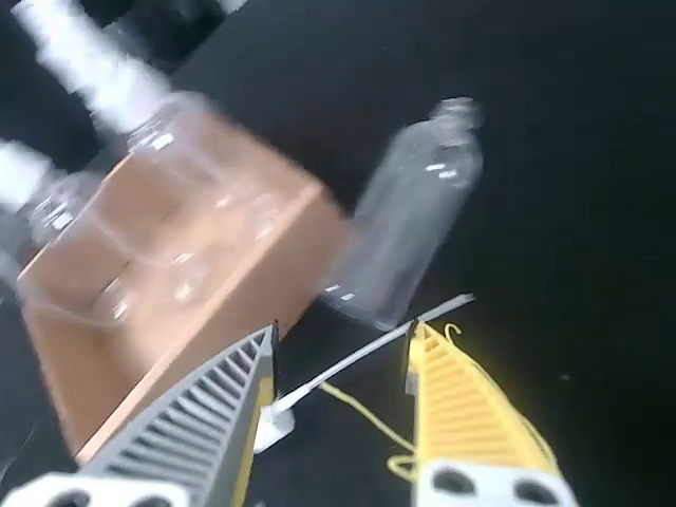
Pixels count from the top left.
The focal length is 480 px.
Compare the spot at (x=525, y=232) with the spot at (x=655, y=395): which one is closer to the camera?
The spot at (x=655, y=395)

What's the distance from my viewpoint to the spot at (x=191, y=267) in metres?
0.327 m

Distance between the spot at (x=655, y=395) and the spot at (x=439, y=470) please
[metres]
0.137 m

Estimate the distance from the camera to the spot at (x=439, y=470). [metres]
0.076 m

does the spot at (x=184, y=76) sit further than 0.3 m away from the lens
Yes

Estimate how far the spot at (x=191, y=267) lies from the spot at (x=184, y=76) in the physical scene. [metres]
0.231 m

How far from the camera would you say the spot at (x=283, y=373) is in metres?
0.253 m

